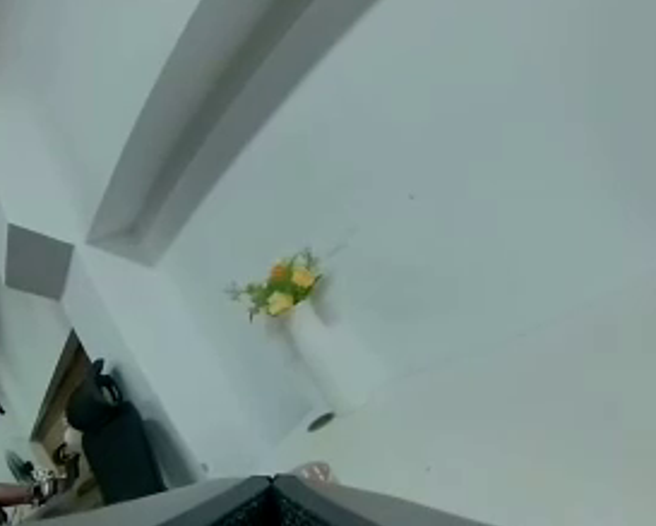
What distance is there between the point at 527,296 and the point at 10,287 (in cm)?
149.4

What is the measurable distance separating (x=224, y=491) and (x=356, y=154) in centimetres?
59.3

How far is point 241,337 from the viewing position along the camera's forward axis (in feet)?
2.946

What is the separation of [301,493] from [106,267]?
1.055 metres

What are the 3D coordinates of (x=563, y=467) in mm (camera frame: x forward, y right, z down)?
(254, 204, 164)

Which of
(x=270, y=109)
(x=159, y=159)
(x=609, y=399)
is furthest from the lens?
(x=159, y=159)

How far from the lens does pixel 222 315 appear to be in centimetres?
91.7

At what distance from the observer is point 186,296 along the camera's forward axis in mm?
979

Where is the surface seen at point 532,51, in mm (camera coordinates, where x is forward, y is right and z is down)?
(445, 283, -291)

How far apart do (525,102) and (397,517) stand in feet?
1.805

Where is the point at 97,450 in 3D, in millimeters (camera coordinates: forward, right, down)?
(904, -718, 583)

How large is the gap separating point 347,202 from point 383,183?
3.00 inches

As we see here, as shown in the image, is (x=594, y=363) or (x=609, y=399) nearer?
(x=609, y=399)

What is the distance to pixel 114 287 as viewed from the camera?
0.920 meters

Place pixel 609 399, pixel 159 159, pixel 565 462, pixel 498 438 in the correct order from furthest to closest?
pixel 159 159, pixel 498 438, pixel 609 399, pixel 565 462

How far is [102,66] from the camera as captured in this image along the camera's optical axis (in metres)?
0.672

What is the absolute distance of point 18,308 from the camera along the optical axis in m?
1.836

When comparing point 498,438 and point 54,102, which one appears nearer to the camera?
point 498,438

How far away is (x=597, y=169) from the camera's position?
17.44 inches

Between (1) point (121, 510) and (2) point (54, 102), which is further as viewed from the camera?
(2) point (54, 102)

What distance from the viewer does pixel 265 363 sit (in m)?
0.878

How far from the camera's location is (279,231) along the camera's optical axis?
2.440 ft

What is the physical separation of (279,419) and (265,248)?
47.0cm
